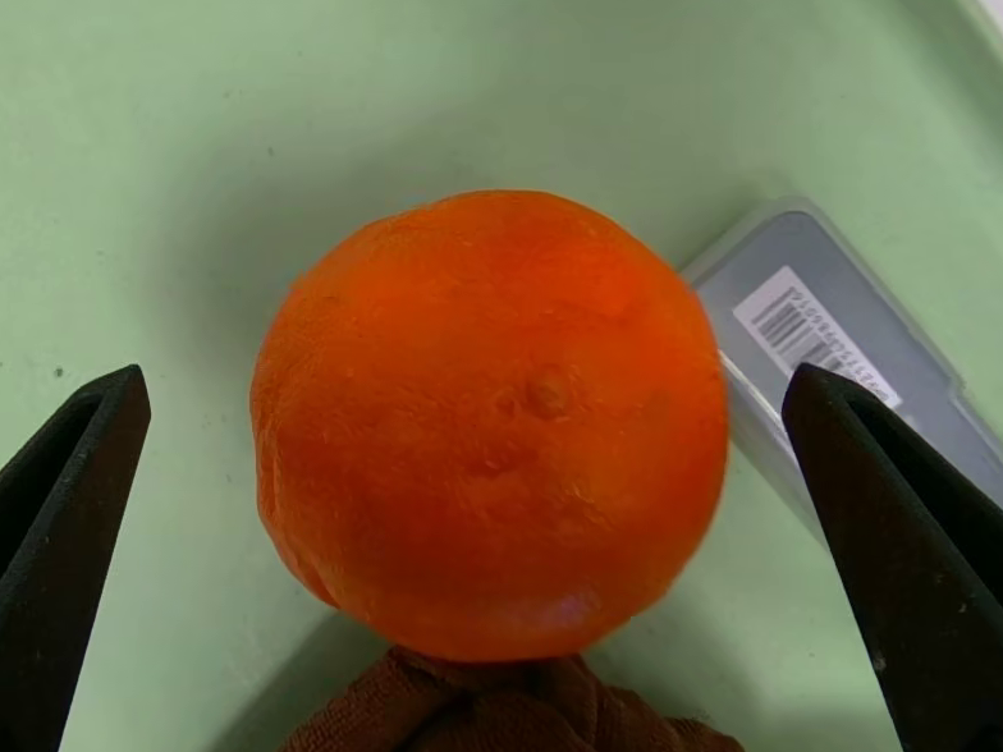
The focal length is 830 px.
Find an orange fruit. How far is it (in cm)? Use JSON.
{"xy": [490, 388], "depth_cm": 10.1}
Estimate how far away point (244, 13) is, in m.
0.166
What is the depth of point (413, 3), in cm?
16.5
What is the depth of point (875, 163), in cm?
16.6
